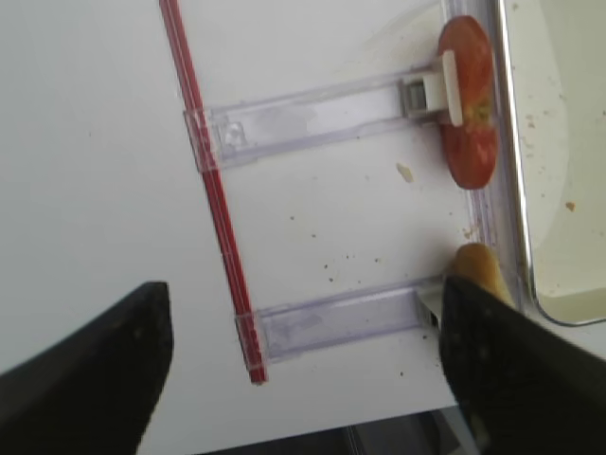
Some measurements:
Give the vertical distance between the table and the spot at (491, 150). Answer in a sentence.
Its height is 55 millimeters.
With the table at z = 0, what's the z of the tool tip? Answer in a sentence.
I'd estimate 182 millimeters.
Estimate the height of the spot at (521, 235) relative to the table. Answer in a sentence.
Its height is 16 millimeters.
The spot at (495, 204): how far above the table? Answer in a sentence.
It's 0 millimeters up.
